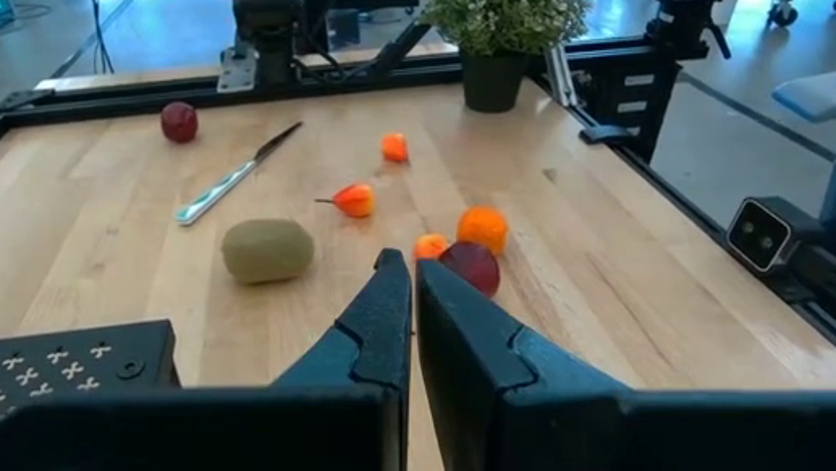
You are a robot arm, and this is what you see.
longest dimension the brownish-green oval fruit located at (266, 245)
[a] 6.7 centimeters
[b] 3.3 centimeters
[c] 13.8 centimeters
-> [a] 6.7 centimeters
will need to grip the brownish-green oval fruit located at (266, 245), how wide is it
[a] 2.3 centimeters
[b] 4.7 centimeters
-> [b] 4.7 centimeters
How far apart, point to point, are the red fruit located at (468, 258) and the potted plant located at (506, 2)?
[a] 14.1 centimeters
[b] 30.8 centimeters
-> [b] 30.8 centimeters
